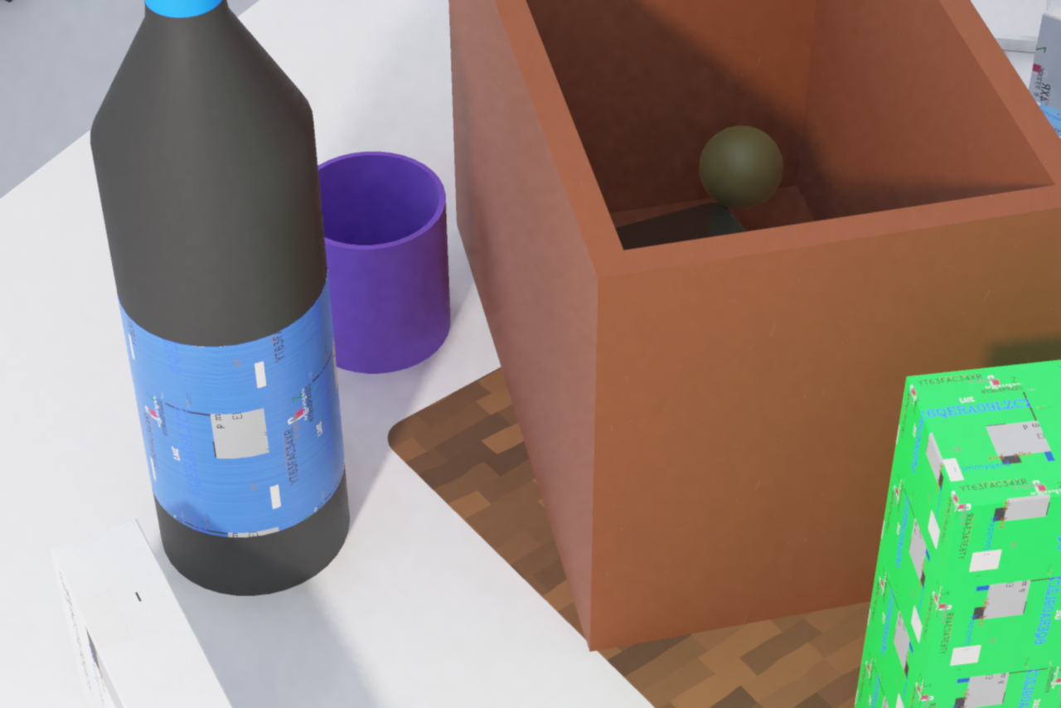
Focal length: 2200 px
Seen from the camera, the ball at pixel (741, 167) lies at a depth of 1106mm.
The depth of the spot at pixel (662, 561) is 938mm.
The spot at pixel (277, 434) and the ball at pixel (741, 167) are 304mm apart.
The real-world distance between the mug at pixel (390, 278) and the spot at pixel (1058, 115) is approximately 388mm.
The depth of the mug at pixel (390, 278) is 1058mm.
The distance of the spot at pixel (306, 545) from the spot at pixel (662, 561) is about 164mm.
